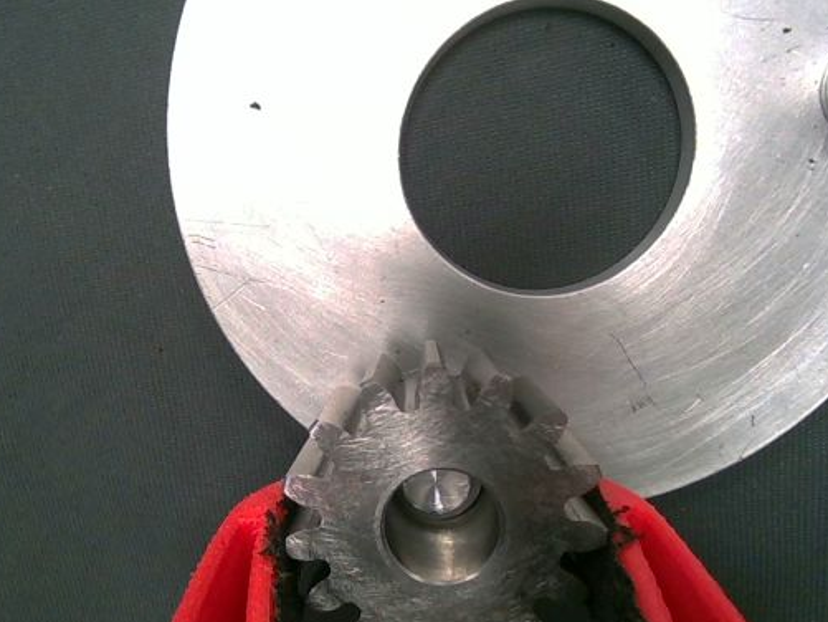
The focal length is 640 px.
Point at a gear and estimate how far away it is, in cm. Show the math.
Pixel: (438, 482)
Opposite edges: (311, 439), (567, 589)
Apparent size = √((567 − 311)² + (589 − 439)²) = 297 px
Physical size ≈ 3.7 cm
Distance = focal length × physical size / apparent size = 640 × 3.7 / 297 = 8.0 cm
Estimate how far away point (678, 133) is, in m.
0.110
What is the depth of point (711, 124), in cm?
10.4
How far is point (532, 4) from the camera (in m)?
0.105
